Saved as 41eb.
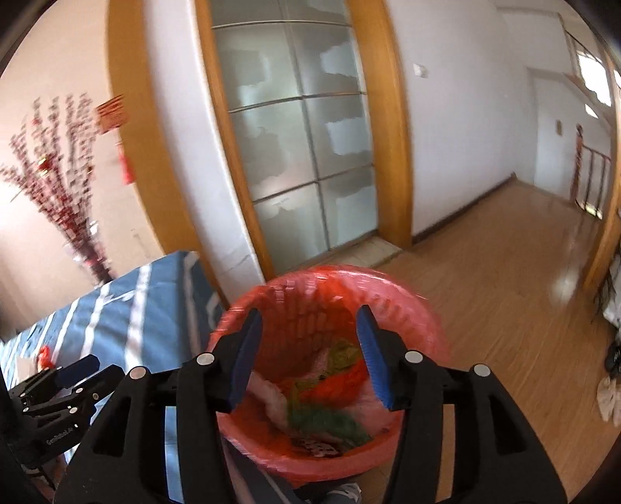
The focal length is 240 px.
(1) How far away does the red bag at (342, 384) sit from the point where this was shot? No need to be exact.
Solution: 12in or so.
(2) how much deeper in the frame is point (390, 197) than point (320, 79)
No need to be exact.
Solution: The gap is 16in.
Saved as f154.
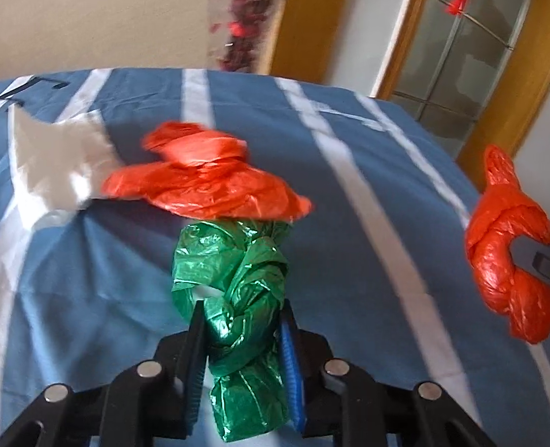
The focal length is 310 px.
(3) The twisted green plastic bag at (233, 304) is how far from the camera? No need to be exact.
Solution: Estimated at 4in.
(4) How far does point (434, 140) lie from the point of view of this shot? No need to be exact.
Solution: 17in or so.
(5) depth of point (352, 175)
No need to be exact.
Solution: It's about 11in away.
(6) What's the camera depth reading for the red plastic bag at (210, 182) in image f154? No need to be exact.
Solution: The red plastic bag at (210, 182) in image f154 sits about 6in away.
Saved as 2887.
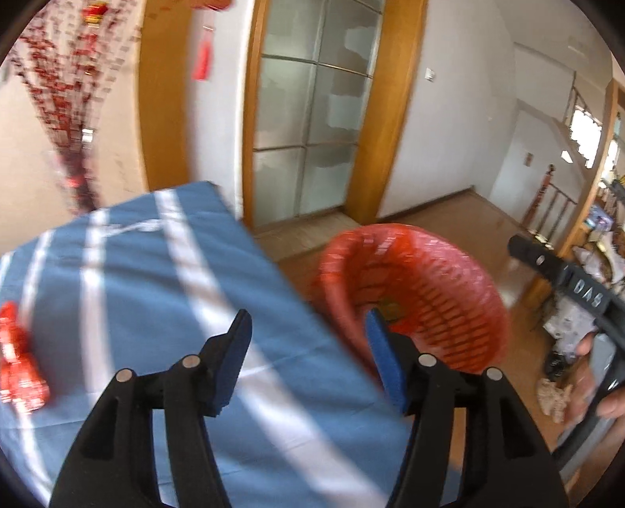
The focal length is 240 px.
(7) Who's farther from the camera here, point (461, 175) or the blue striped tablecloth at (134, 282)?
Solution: Point (461, 175), it's more distant.
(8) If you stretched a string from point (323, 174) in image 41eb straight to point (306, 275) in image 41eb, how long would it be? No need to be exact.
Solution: Best guess: 46in.
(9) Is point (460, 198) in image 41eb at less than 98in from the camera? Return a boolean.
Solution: true
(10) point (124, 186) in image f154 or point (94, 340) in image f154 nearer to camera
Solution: Point (94, 340) in image f154 is closest.
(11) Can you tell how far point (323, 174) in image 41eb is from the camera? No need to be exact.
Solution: I'd estimate 55in.
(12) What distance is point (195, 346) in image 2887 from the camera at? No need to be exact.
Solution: The depth is 7in.
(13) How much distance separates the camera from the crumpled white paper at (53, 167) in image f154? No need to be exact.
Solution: 6in from the camera.
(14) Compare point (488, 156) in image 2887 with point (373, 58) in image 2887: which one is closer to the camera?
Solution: I'd say point (373, 58) in image 2887.
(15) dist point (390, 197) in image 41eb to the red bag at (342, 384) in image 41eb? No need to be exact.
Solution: Roughly 56in in a straight line.
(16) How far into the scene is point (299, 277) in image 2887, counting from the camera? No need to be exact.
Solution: It's roughly 52in from the lens.
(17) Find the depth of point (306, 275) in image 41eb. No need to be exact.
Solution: The camera is 14in from point (306, 275) in image 41eb.
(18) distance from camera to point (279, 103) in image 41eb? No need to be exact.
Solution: It's roughly 43in from the lens.
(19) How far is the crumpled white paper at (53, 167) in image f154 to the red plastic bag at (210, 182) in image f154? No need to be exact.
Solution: I'd say 5in.
